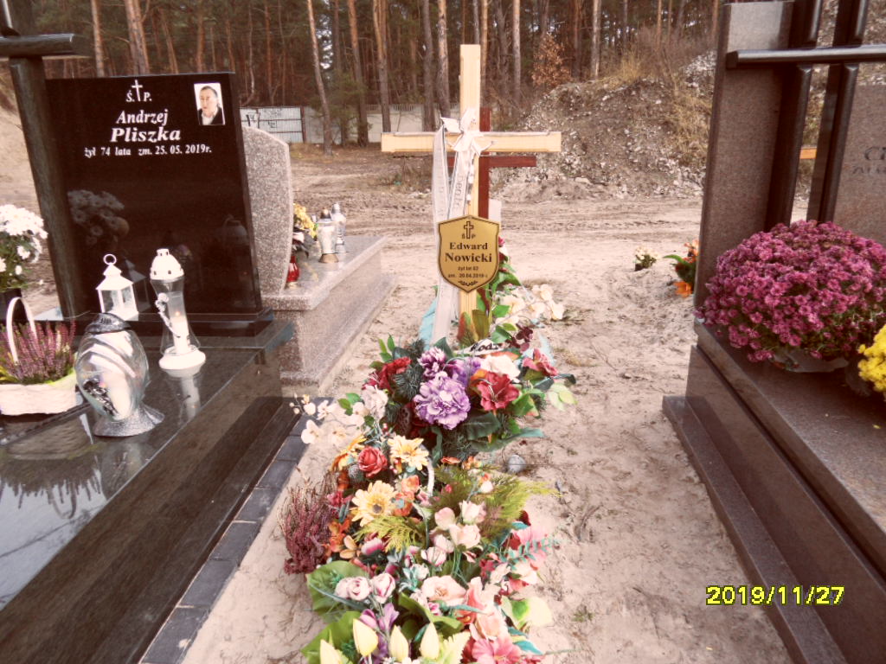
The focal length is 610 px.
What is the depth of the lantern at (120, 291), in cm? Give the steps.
Opposite edges: (110, 253), (123, 320)
Real size ≈ 32.1 cm
Apparent size = √((123 - 110)² + (320 - 253)²) = 68 px
Depth = focal length × real size / apparent size = 610 × 32.1 / 68 = 288.0 cm
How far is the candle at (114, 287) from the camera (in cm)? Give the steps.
Opposite edges: (109, 253), (123, 320)
Real size ≈ 32.2 cm
Apparent size = √((123 - 109)² + (320 - 253)²) = 68 px
Depth = focal length × real size / apparent size = 610 × 32.2 / 68 = 288.9 cm
